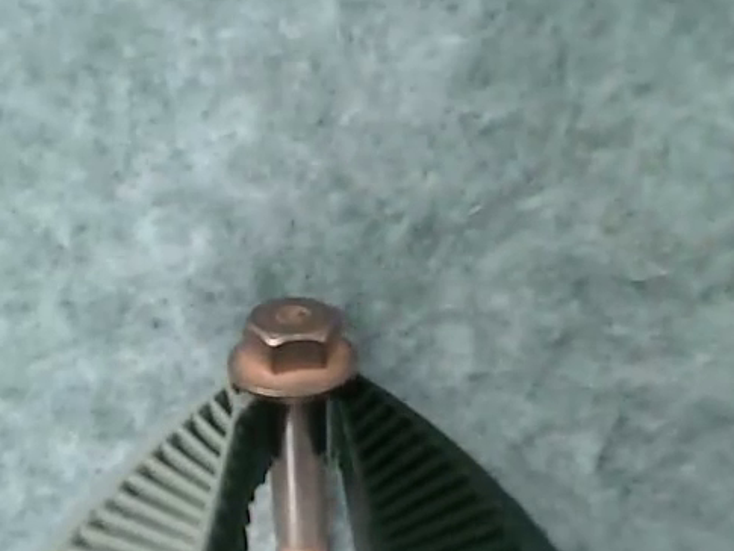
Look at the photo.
Depth estimate for the spot at pixel (442, 50), please. Give it in centimeters.
Answer:
~11 cm.
Distance between the bolt at (301, 522) and the spot at pixel (161, 414) please
Give it in centimeters.
Answer:
~3 cm.
Depth of the bolt at (301, 522) from the viewer? Give it in centimeters.
Answer:
~12 cm.
If I'm looking through this camera, how far away is the spot at pixel (438, 332)? Give it in centimeters.
Answer:
~13 cm.
I want to know how far the spot at pixel (194, 180) is from the camera. Give it in centimeters.
Answer:
~12 cm.
Please report the distance between the lens and the spot at pixel (377, 436). Give it in centimeters.
Answer:
~10 cm.
